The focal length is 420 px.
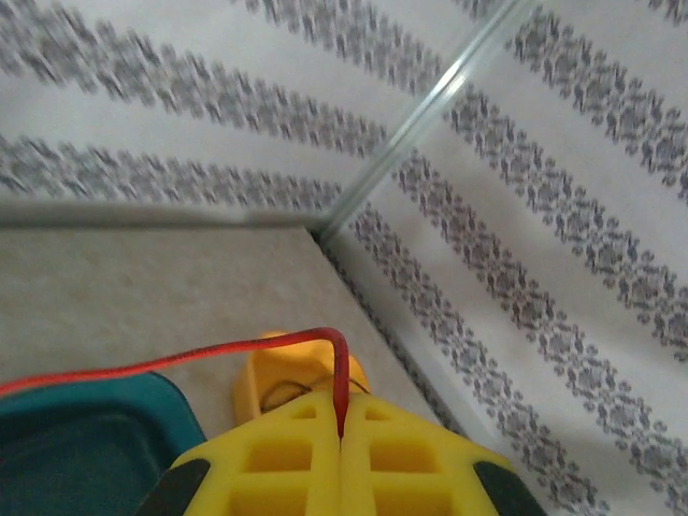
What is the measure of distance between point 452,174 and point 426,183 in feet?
0.158

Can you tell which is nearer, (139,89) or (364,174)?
(139,89)

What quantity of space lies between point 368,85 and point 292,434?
61.4 cm

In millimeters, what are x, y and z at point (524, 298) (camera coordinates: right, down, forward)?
(286, 56, 644)

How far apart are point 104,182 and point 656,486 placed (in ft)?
2.611

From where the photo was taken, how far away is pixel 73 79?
1.258ft

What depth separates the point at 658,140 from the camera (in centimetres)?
53.1

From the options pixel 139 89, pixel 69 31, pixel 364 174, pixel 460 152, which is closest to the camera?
pixel 69 31

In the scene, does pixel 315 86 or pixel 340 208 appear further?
pixel 340 208

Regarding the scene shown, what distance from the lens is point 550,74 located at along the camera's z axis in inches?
23.72

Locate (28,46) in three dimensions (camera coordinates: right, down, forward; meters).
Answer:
(-0.254, -0.177, 0.345)

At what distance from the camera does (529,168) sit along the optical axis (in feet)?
2.063

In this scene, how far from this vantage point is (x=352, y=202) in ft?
2.693

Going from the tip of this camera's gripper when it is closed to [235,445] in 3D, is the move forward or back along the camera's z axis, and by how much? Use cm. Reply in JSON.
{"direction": "back", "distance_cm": 2.6}

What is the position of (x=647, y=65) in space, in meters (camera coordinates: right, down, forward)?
(0.396, -0.250, 0.533)

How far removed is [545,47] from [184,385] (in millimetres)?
658

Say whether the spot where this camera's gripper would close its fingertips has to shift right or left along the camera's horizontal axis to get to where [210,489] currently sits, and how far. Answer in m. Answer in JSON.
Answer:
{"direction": "left", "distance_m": 0.018}

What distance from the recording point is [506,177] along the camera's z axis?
0.650 metres

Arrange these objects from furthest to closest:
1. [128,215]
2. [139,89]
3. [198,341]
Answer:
[128,215] > [198,341] > [139,89]

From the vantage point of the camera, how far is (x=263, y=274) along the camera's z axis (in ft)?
2.117

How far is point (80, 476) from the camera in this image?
335 millimetres

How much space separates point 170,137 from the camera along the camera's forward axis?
49.3 centimetres

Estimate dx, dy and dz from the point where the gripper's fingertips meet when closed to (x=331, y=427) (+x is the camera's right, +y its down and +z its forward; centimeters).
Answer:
(-0.2, -0.5, -2.0)

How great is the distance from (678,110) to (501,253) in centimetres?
28.0

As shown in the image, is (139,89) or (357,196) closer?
(139,89)

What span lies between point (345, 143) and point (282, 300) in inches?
10.86

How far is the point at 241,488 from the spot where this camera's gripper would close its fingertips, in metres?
0.038
